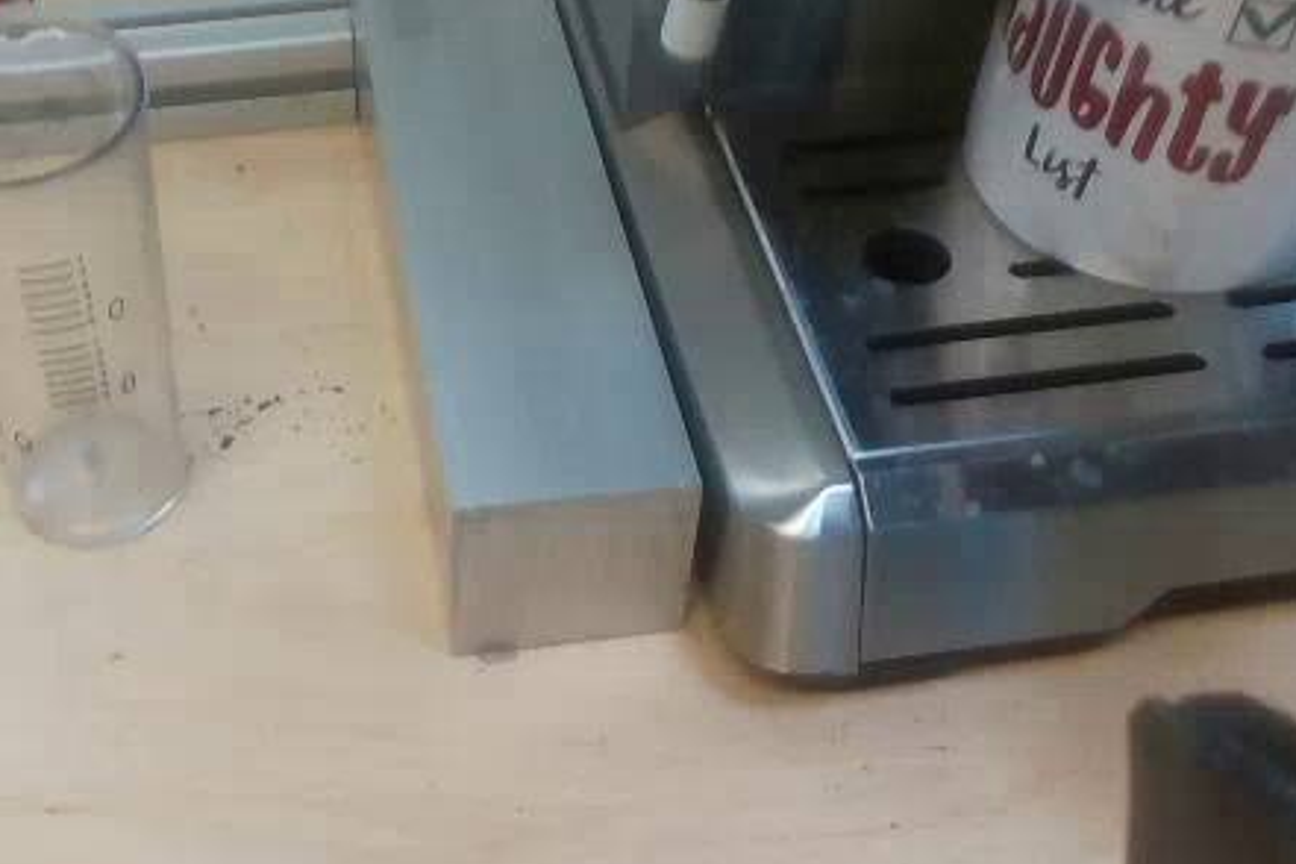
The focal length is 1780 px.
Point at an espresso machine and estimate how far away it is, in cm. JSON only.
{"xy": [971, 451], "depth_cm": 34.7}
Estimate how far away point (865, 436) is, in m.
0.348
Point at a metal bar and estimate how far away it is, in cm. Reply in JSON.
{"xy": [568, 489], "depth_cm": 35.1}
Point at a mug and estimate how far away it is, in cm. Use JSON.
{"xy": [1162, 136], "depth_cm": 34.5}
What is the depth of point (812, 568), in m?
0.344
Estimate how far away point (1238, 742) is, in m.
0.105
